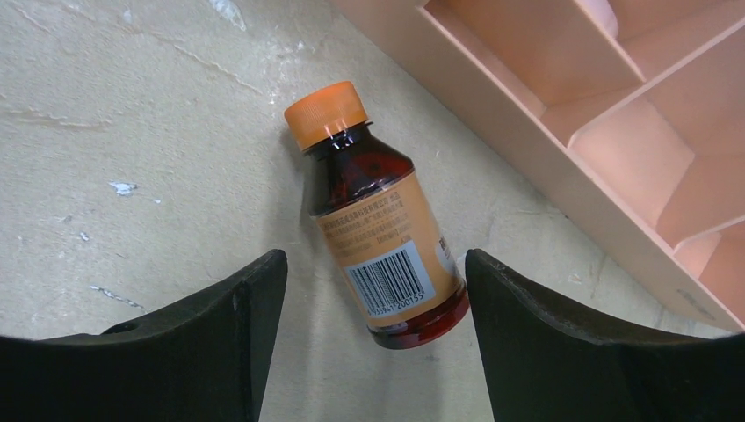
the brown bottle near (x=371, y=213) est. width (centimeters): 3.9
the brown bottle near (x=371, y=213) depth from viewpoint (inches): 5.1
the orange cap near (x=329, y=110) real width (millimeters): 16
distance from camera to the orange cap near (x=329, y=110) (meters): 0.131
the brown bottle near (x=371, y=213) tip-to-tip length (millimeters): 97
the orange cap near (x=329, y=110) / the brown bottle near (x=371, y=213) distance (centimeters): 3.8
